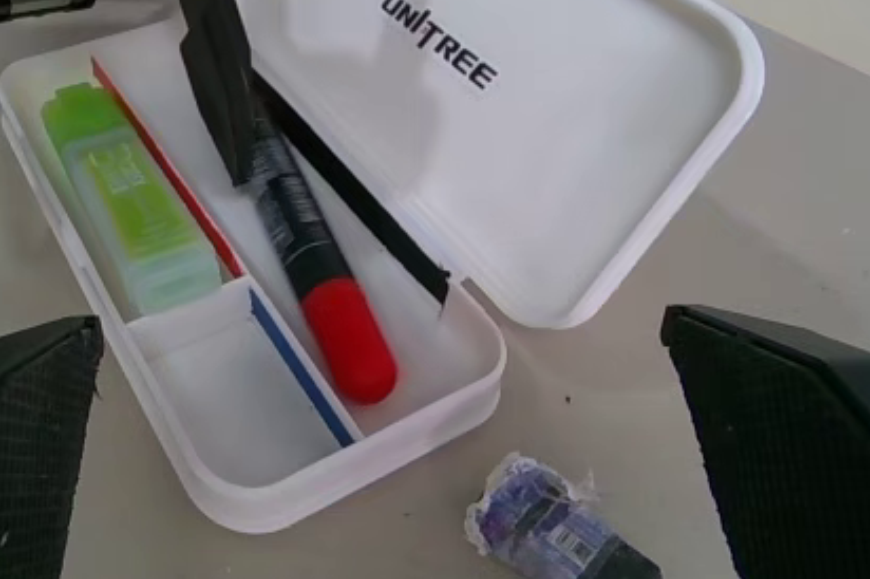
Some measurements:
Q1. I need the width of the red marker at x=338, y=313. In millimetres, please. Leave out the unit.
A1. 16

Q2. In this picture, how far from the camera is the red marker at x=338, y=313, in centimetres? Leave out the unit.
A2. 22.4

